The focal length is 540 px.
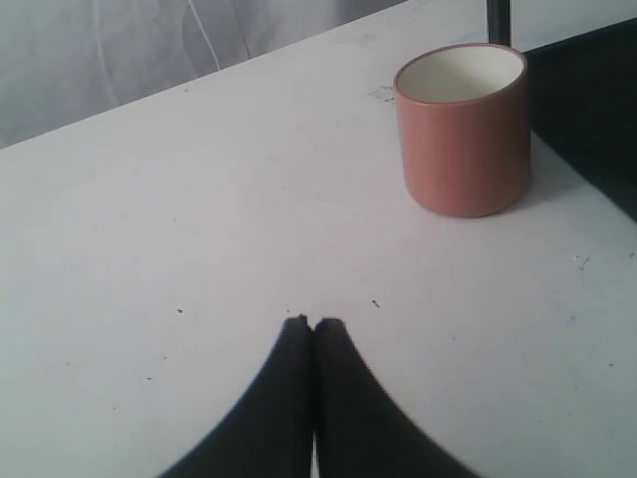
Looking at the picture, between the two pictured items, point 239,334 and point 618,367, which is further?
point 239,334

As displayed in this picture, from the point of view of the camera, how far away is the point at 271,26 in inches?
30.26

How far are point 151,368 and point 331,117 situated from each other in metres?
0.301

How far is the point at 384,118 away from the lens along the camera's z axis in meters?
0.500

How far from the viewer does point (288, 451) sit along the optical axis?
0.070 metres

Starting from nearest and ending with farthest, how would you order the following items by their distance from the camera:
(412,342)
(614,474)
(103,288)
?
(614,474) → (412,342) → (103,288)

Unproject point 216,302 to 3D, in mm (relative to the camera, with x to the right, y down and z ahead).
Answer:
(-67, 42, 359)

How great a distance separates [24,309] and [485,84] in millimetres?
369

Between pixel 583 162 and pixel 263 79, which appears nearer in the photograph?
pixel 583 162

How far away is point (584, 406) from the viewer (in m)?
0.250

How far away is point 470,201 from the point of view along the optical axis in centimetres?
35.1

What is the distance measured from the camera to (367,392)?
3.40 inches

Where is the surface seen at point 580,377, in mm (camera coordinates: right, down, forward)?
(122, 64, 260)

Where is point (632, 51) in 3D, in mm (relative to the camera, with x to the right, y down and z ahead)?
(263, -158, 457)

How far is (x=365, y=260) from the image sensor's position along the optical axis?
0.356m

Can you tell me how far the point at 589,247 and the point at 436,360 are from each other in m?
0.118

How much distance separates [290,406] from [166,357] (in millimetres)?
269

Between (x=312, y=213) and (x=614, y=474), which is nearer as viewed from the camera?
(x=614, y=474)

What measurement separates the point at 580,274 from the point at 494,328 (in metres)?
0.061

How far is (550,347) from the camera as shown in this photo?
27.6 cm

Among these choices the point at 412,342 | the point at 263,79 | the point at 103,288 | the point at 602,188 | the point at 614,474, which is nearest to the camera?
the point at 614,474

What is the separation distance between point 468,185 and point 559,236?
61mm

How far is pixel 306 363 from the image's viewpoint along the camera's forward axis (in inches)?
3.75
